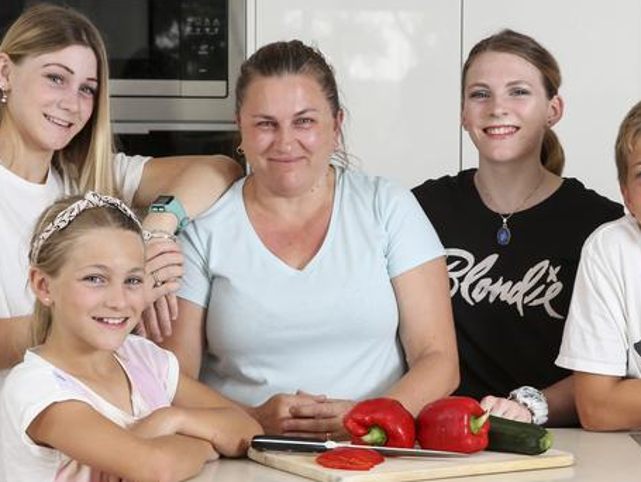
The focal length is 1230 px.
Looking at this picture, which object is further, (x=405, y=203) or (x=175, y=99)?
(x=175, y=99)

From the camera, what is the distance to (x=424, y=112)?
3160 mm

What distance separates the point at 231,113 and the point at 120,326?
1.64m

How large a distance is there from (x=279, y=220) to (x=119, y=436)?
1.95 ft

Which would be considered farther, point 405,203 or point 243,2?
point 243,2

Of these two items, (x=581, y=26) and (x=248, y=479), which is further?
(x=581, y=26)

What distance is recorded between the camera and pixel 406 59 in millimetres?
3153

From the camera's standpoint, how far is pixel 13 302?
72.1 inches

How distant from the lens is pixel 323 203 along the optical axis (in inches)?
79.3

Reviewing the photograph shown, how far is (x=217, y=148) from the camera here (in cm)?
322

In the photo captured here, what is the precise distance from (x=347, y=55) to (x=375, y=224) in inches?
49.3

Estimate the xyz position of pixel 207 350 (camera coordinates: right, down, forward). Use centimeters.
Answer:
(-18, 18, 201)

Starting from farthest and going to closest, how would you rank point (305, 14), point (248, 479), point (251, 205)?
1. point (305, 14)
2. point (251, 205)
3. point (248, 479)

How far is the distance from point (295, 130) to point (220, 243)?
0.22m

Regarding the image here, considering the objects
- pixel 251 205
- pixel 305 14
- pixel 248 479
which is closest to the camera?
pixel 248 479

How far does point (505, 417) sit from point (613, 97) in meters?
1.63

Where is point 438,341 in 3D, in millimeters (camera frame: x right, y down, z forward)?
(190, 162, 1962)

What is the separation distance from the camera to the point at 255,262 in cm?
194

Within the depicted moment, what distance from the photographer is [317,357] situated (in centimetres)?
194

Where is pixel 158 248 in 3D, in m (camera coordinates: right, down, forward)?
(-0.24, 0.01, 1.84)

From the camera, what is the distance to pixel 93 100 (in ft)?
6.50

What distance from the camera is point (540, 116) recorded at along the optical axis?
2.27 m

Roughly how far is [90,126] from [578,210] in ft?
2.92
